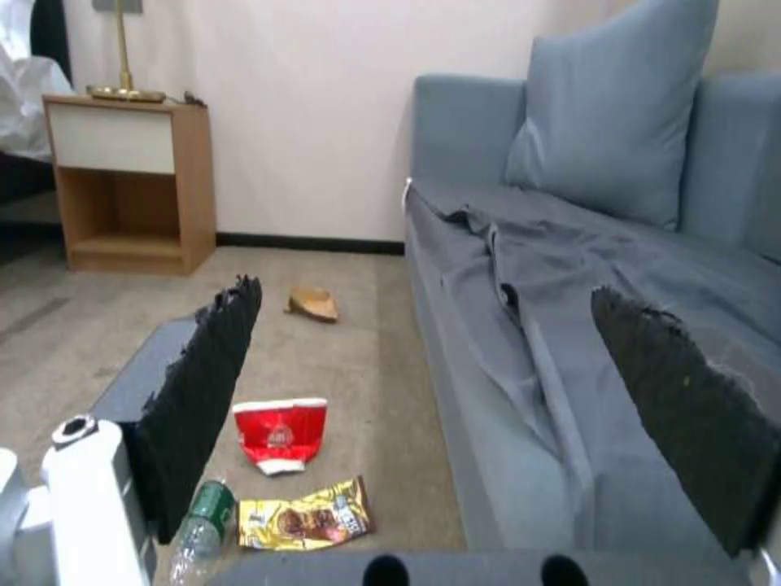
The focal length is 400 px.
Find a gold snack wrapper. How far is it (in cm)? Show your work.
Position in the image: (329, 518)
Endpoints: (239, 532), (368, 506)
Size in the image = √((368 - 239)² + (532 - 506)²) = 132 px
Real size ≈ 20.6 cm
Distance from the camera = focal length × real size / size in the image = 400 × 20.6 / 132 = 62.4 cm
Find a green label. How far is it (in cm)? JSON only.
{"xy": [215, 501], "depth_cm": 58.2}
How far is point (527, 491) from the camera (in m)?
0.32
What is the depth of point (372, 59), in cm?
160.6
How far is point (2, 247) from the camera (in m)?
1.51
